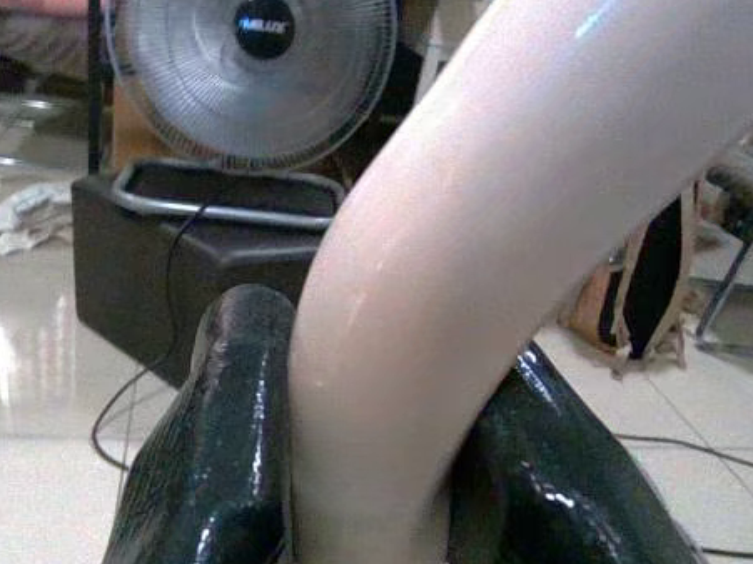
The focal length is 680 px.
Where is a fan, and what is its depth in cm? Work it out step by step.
Location: (252, 10)
Edges: (107, 22), (394, 22)
Size in the image = 394 - 107 = 287 px
True size ~ 41.8 cm
Depth = focal length * true size / size in the image = 680 * 41.8 / 287 = 99.0 cm
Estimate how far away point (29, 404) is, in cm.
104.4
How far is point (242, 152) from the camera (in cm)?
103.7
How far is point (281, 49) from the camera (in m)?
0.970
